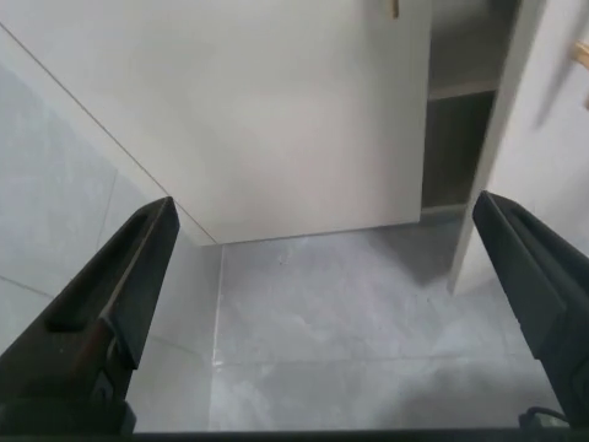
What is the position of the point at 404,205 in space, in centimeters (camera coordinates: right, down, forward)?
(18.6, -2.6, 67.6)

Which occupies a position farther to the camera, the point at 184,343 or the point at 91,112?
the point at 184,343

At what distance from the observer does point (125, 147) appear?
0.545 meters

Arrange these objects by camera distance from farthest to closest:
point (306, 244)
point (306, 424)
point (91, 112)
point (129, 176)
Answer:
point (306, 244)
point (306, 424)
point (129, 176)
point (91, 112)

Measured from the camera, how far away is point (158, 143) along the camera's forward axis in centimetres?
53.5

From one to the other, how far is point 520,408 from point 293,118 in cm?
60.9

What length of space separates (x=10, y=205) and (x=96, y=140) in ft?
0.470

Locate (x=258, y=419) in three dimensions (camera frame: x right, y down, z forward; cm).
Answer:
(-6.7, 37.3, 74.8)

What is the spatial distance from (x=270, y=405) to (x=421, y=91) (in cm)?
61.0

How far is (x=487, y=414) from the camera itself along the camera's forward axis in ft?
2.191

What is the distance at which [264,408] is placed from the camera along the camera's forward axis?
75.4cm

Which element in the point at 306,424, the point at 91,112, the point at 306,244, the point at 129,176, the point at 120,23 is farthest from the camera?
the point at 306,244

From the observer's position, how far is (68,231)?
49.8 centimetres

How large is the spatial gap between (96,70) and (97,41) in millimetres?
40

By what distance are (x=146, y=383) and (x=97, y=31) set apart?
0.500 meters

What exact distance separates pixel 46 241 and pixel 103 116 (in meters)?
0.164

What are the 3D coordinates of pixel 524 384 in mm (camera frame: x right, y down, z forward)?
(396, 282, 677)

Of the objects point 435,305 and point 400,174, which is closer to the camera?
point 400,174

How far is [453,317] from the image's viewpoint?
0.759 meters

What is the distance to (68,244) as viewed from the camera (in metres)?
0.497

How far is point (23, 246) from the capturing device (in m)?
0.442

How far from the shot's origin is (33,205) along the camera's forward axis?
0.456 metres

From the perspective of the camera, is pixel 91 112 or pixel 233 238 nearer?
pixel 91 112
